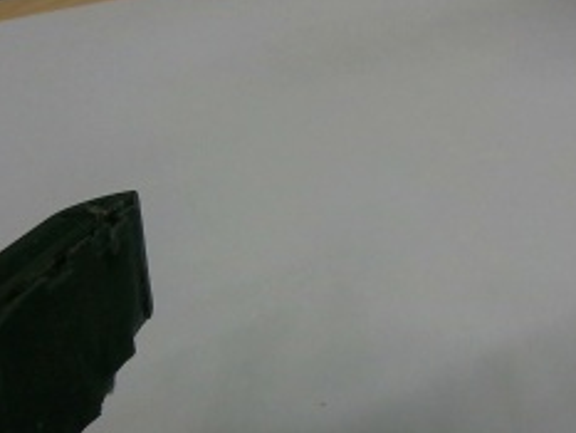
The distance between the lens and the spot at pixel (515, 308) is 0.176 m.
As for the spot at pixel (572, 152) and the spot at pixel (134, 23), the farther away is the spot at pixel (134, 23).
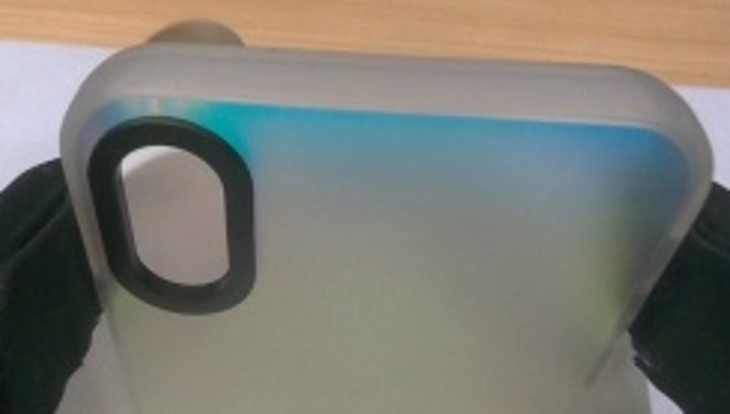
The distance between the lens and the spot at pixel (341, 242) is 0.075 m.
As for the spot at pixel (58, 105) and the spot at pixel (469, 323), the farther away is the spot at pixel (58, 105).
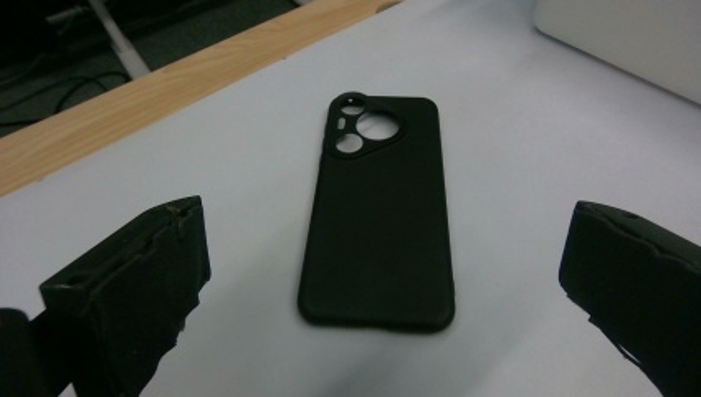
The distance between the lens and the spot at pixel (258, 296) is 0.188 m.
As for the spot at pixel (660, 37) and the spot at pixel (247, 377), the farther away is the spot at pixel (660, 37).
